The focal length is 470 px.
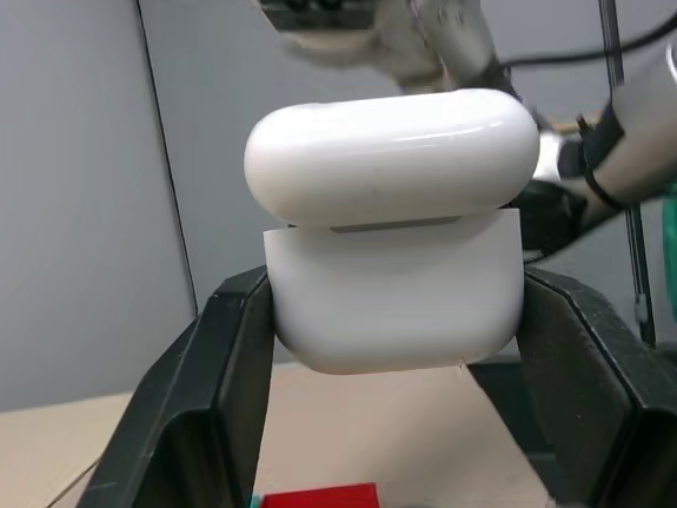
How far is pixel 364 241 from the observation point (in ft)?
0.285

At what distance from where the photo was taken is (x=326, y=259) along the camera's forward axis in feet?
0.285

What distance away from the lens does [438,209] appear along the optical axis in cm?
8.0

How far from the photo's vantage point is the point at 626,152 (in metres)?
0.267

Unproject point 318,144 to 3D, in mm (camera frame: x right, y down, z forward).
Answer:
(-3, -18, 74)

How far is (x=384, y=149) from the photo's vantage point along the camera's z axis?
0.074 meters

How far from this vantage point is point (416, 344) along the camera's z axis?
0.088 m

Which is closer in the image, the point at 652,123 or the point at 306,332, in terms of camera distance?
the point at 306,332

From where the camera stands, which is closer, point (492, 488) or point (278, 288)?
point (278, 288)

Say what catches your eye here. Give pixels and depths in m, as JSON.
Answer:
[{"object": "white case", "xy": [393, 250], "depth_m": 0.087}]

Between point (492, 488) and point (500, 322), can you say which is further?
point (492, 488)

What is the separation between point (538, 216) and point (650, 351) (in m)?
0.257

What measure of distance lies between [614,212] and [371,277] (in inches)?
11.02

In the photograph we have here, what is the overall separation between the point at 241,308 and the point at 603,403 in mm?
56

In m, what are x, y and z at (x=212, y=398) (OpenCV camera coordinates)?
(-0.016, 0.019, 0.060)

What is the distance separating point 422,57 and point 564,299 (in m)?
0.218

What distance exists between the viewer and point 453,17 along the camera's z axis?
24.4 centimetres

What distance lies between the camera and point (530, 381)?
0.279 ft
